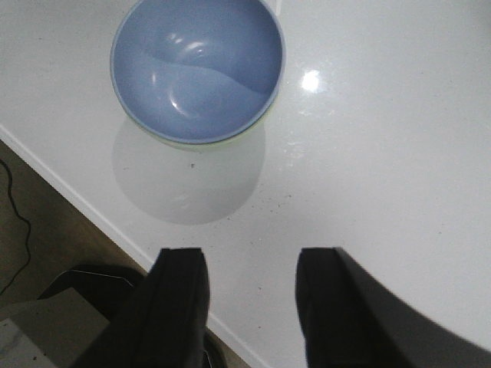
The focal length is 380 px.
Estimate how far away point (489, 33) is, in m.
0.381
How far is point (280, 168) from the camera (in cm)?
33.9
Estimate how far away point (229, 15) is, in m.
0.323
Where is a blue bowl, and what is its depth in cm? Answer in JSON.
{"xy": [196, 64], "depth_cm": 35.3}
